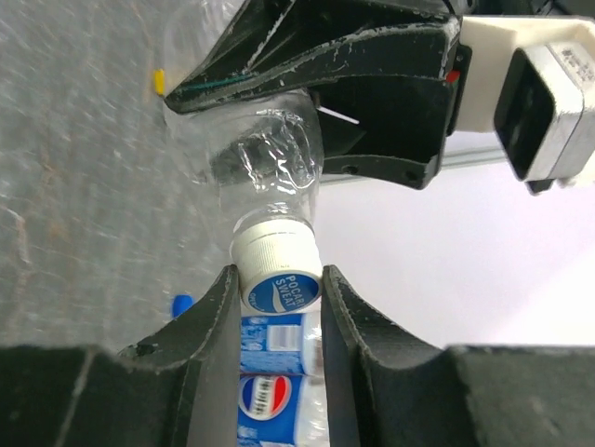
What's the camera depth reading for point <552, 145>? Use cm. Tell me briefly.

The camera is separated from point <552, 145> by 15.2cm.

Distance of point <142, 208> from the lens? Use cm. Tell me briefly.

Looking through the camera, point <142, 208> is about 40.5cm away.

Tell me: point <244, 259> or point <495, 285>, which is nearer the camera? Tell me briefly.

In the comparison between point <244, 259> and point <495, 285>, the closer to the camera is point <244, 259>.

